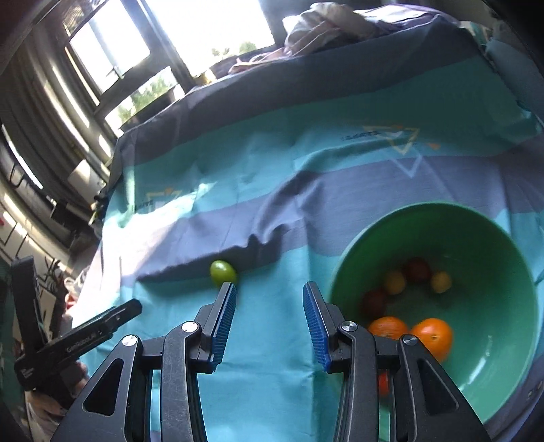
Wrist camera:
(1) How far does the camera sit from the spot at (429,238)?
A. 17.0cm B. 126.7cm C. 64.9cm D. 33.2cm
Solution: A
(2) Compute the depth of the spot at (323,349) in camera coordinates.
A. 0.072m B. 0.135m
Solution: A
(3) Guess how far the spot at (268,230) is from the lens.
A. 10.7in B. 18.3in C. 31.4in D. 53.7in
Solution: A
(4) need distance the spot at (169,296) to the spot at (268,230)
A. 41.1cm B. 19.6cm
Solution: B
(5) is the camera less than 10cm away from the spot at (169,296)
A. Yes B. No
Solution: B
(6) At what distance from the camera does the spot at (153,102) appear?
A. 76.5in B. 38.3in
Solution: B
